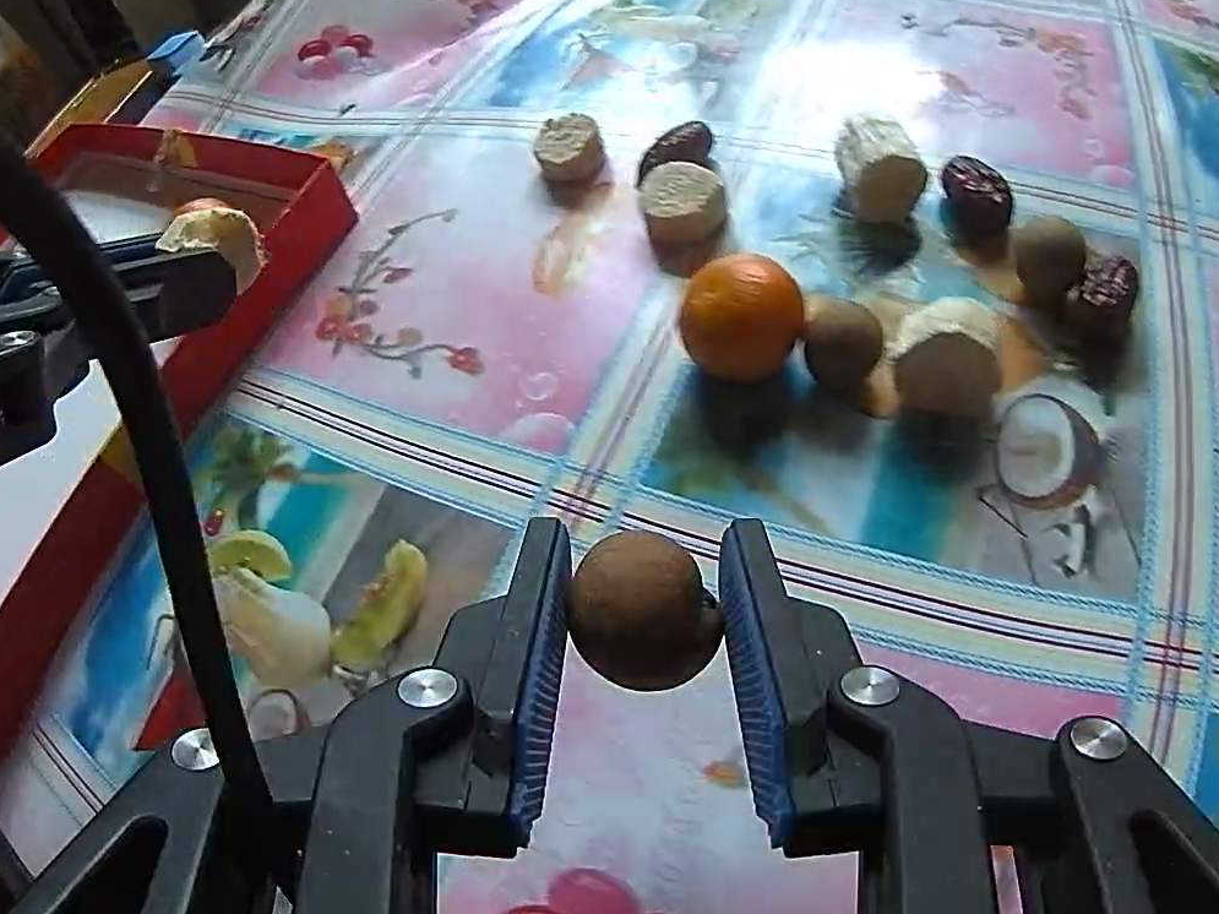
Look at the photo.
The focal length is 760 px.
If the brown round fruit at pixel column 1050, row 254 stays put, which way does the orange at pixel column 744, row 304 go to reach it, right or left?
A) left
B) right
B)
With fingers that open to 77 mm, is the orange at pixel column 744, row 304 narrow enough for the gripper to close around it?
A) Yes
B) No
A)
